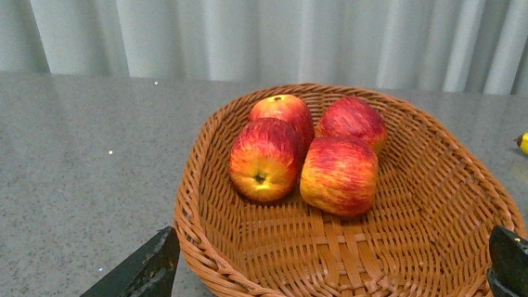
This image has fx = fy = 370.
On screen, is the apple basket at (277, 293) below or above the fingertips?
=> below
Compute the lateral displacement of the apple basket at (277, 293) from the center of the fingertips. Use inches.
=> left 0.7 in
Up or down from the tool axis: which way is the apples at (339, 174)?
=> down
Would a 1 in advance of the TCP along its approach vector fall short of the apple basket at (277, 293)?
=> yes
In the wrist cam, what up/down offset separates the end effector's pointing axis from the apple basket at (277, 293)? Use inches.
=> down 3.2 in
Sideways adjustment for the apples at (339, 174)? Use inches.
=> right 1.0 in
